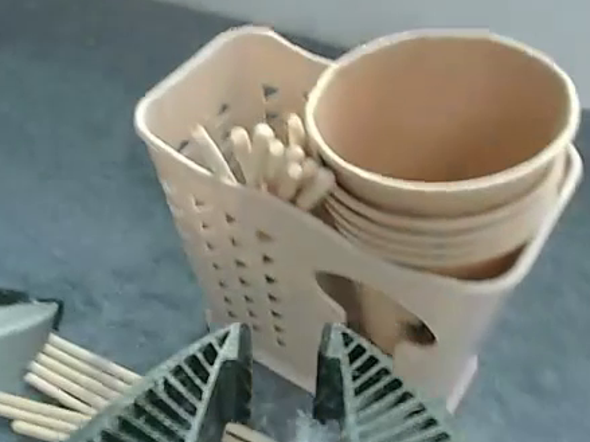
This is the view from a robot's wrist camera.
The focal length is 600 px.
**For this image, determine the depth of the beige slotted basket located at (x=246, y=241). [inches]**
9.1 in

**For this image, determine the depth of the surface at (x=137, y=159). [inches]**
16.8 in

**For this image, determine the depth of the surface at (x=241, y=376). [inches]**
4.7 in

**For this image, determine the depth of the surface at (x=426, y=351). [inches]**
8.4 in

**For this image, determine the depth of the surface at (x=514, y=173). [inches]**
6.0 in

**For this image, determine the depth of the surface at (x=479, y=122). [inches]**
8.1 in

